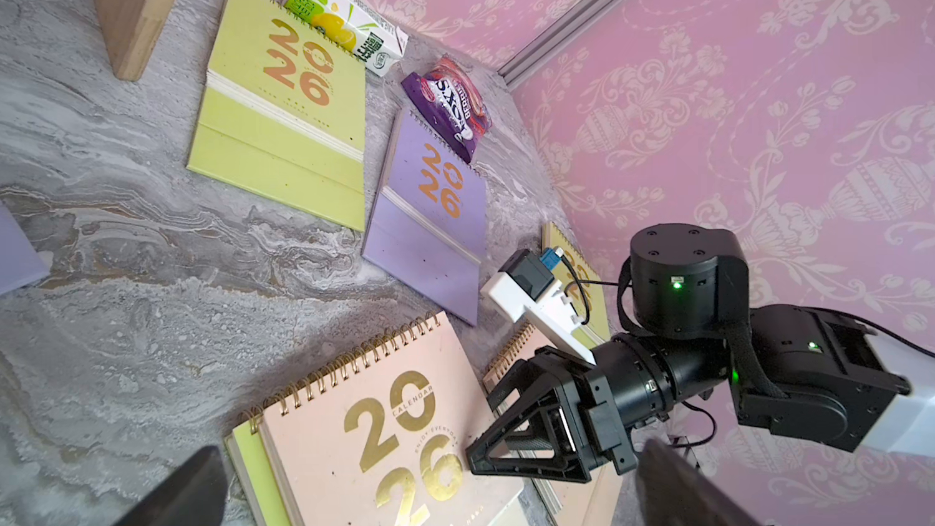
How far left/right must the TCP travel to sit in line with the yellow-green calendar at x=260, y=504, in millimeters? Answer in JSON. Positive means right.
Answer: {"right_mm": -95}
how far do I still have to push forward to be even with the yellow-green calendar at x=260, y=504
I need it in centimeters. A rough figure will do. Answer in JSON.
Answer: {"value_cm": 8}
